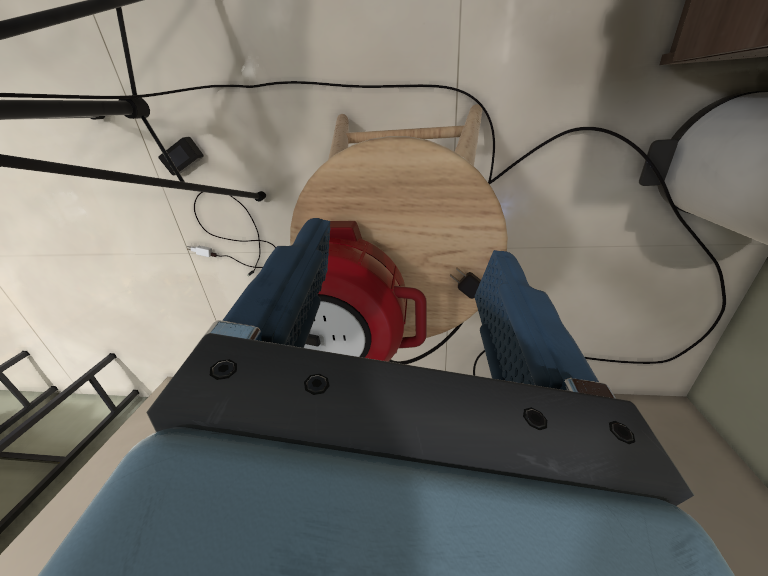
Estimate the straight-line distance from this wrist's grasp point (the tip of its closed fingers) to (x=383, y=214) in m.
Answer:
0.26

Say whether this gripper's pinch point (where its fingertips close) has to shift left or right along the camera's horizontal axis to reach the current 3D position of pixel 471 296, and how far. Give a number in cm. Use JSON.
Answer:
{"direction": "right", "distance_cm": 10.4}

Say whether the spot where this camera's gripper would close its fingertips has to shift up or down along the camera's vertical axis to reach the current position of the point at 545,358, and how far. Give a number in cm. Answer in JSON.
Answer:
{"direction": "down", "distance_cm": 3.3}

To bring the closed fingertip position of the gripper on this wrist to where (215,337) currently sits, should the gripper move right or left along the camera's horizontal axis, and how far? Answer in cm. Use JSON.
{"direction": "left", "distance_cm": 4.6}

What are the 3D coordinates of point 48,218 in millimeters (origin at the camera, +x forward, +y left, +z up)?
(984, 1039, 215)

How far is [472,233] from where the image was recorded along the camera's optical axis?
1.308ft

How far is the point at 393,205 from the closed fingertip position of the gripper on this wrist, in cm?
25.7

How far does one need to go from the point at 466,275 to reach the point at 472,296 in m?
0.03

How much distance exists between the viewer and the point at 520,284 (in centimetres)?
12.2

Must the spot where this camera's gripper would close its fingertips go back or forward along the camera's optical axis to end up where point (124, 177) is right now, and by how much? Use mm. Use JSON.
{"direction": "forward", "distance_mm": 380}

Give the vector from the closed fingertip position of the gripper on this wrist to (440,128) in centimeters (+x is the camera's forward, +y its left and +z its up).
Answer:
(44.6, -9.5, 28.7)

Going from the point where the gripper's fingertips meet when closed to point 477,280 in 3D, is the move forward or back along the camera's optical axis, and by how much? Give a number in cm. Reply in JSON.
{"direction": "forward", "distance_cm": 25.7}

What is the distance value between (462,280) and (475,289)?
0.79 inches

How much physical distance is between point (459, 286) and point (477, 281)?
24 mm

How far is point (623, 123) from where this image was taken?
0.70 m

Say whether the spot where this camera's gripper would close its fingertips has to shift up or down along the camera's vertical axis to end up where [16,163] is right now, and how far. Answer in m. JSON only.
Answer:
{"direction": "up", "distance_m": 0.148}

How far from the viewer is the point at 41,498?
3.381 ft

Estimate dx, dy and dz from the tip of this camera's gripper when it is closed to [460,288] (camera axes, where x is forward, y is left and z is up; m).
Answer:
(0.263, -0.089, -0.014)

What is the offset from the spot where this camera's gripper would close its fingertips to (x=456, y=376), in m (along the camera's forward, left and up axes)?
(-0.085, -0.005, -0.032)

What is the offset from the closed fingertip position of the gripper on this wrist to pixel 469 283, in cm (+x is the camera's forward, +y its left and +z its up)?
(25.7, -9.9, -0.7)
